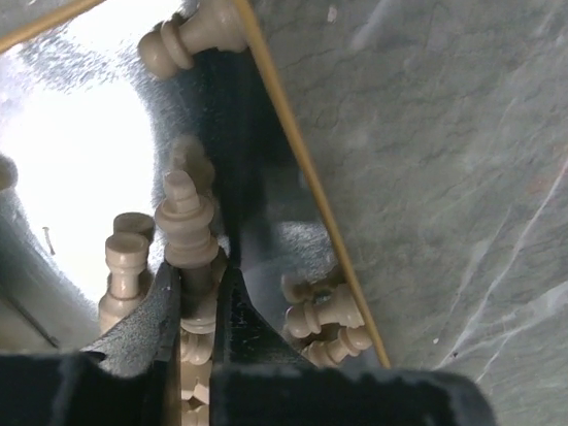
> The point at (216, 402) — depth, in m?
Approximately 0.032 metres.
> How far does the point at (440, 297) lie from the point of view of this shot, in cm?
17.6 centimetres or so.
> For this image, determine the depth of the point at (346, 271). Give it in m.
0.153 metres or so.
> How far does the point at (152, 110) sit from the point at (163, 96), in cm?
0.5 centimetres
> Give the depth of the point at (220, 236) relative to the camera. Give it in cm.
I'd estimate 14.7 centimetres.
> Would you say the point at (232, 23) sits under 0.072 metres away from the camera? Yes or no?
no
